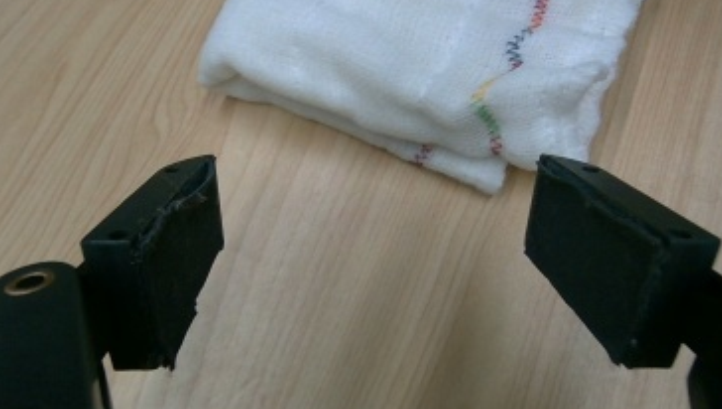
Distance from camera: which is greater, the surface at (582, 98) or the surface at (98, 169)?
surface at (98, 169)

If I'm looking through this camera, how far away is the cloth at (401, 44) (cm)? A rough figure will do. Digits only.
14

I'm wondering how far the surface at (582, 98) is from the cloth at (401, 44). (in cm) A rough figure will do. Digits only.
6

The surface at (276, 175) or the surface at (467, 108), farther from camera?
surface at (276, 175)

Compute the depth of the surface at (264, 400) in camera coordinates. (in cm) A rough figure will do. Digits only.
14

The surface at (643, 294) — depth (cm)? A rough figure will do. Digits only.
7

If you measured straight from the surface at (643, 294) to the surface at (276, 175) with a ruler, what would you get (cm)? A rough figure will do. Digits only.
13

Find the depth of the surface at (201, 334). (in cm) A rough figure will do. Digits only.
15

